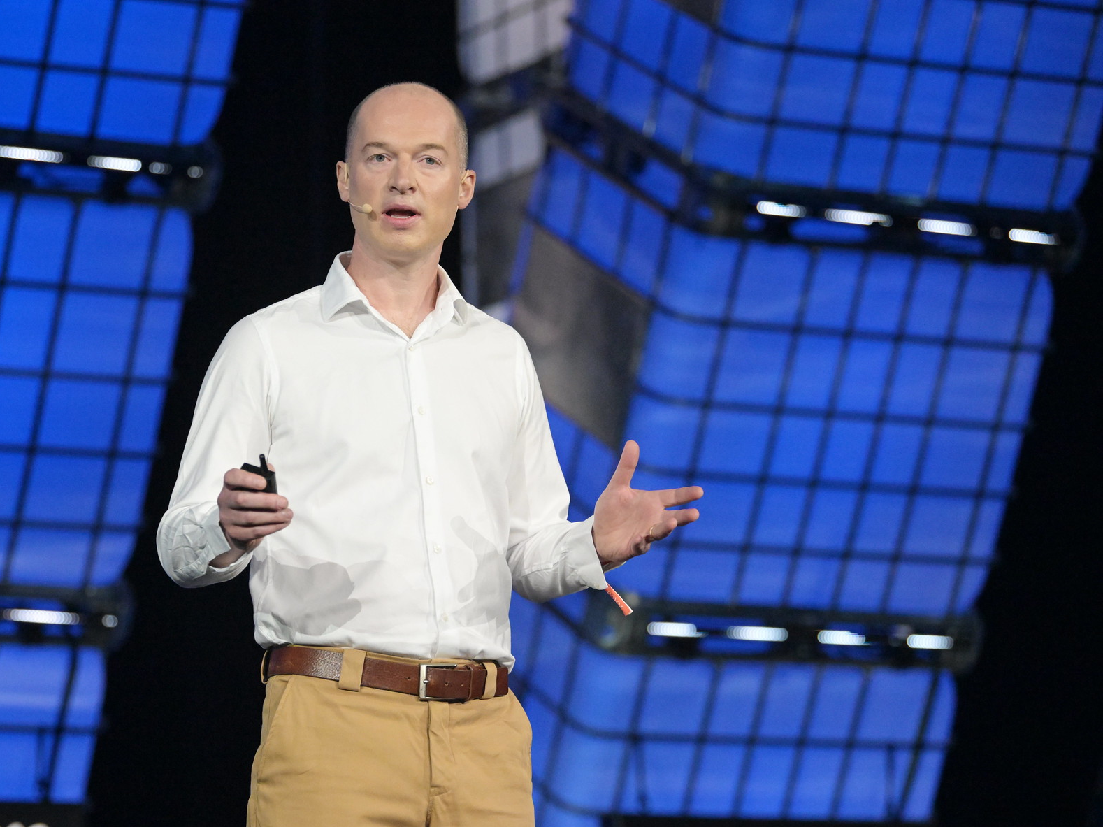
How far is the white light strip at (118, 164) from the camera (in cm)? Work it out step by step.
Edges: (87, 160), (142, 166)
Physical size ≈ 27.7 cm
Size in the image = √((142 - 87)² + (166 - 160)²) = 55 px
Focal length ≈ 3360 px
Distance from the camera = focal length · physical size / size in the image = 3360 · 27.7 / 55 = 1692.2 cm
